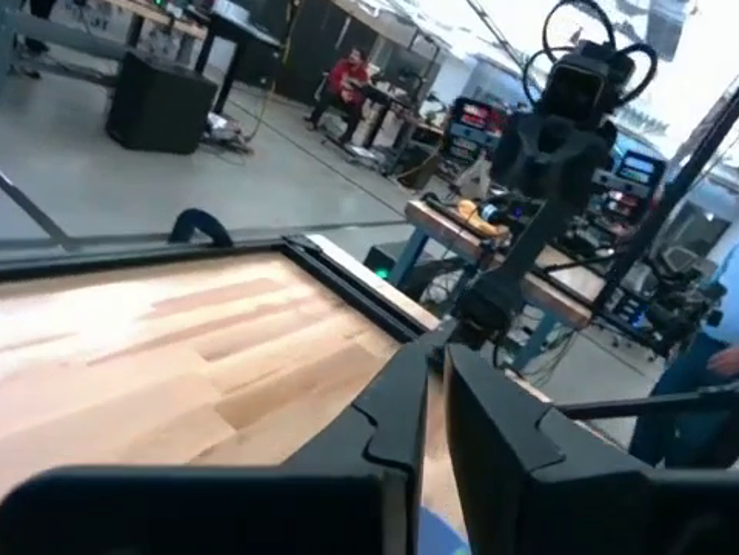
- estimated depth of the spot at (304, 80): 5823 mm
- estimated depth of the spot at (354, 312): 862 mm
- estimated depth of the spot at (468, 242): 1884 mm
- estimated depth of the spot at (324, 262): 959 mm
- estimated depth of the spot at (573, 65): 443 mm
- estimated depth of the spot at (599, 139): 437 mm
